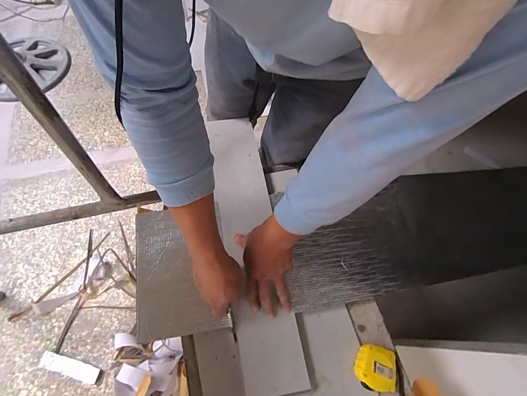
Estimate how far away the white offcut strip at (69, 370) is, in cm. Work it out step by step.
Endpoints: (41, 357), (98, 377)
Physical span ≈ 20.1 cm
Apparent span = √((98 − 41)² + (377 − 357)²) = 60 px
Focal length ≈ 270 px
Depth = focal length × physical span / apparent span = 270 × 20.1 / 60 = 90.5 cm
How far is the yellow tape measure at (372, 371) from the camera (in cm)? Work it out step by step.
Endpoints: (375, 344), (375, 392)
Physical span ≈ 8.7 cm
Apparent span = 392 − 344 = 48 px
Depth = focal length × physical span / apparent span = 270 × 8.7 / 48 = 48.9 cm
